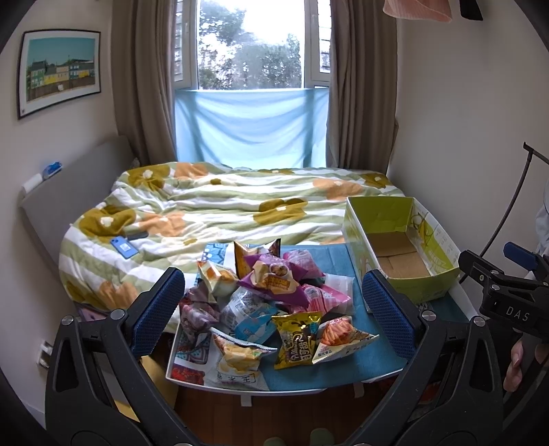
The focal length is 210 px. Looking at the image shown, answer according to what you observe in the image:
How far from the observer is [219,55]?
51.04 inches

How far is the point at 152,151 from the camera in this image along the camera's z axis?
1390 mm

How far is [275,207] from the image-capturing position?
3.813ft

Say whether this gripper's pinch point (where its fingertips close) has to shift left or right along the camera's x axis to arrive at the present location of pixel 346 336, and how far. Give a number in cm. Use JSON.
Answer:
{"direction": "right", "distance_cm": 12.6}

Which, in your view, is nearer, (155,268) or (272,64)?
(155,268)

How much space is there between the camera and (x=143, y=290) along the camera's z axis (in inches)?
27.71

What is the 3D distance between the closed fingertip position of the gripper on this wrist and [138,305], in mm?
84

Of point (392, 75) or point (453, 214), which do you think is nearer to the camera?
point (453, 214)

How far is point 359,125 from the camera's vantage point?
4.750 ft

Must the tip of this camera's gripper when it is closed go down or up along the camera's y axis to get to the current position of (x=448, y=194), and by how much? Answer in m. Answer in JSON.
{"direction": "up", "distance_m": 0.123}

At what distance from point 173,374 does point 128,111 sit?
5.580 feet

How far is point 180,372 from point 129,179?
1.245 metres

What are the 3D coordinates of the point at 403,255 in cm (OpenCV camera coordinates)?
(40.6, 14.2, 56.8)

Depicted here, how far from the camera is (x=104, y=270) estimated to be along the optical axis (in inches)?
27.23

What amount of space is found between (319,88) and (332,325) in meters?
1.622

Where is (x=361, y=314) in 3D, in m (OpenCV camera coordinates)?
(0.205, 0.245, 0.428)

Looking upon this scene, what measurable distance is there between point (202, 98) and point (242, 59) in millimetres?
445

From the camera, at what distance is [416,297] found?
0.392 m

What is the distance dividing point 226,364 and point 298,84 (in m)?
1.739

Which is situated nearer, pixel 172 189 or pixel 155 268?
pixel 155 268

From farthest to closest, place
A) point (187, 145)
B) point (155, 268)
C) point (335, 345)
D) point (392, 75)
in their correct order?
point (187, 145), point (392, 75), point (155, 268), point (335, 345)

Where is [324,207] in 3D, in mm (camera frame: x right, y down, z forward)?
(273, -18, 1154)

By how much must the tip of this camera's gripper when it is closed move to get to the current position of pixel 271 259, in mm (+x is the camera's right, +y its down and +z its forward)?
(-6, 64, 284)

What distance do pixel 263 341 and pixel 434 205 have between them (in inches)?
49.25

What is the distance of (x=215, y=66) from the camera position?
1.338 metres

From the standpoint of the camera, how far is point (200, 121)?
1504mm

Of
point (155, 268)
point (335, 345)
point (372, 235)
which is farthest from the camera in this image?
point (155, 268)
